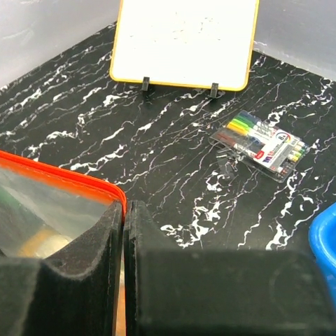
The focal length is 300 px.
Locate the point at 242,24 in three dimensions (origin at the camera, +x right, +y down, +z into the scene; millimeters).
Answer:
(150, -291, 632)

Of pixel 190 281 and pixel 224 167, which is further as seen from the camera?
pixel 224 167

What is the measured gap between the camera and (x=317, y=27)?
64.9cm

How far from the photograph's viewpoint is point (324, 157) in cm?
55.1

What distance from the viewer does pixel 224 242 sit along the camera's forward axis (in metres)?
0.462

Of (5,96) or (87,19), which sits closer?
(5,96)

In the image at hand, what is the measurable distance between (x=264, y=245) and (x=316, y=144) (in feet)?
0.750

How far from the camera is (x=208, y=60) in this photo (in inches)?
25.25

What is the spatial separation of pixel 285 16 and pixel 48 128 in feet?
1.860

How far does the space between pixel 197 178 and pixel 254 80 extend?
11.63 inches

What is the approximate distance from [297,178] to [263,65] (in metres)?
0.319

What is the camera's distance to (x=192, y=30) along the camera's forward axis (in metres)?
0.649

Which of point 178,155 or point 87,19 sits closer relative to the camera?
point 178,155

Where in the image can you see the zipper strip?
(13,164)

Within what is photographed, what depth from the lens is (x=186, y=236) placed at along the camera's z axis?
1.539ft

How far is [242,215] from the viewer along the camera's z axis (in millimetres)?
488

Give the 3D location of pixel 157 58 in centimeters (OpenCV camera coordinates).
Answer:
(-2.3, -23.6, 65.6)

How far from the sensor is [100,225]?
0.105 meters
